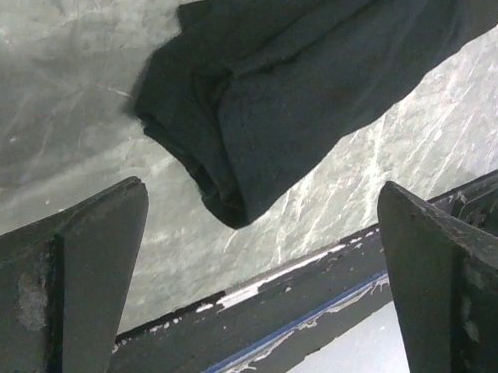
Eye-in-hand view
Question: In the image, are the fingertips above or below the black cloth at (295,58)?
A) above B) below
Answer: B

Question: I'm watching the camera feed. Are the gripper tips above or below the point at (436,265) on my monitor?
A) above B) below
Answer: A

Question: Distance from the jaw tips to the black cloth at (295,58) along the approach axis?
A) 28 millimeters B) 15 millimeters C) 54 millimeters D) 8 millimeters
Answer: C

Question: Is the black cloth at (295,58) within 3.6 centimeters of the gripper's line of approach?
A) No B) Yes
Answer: B

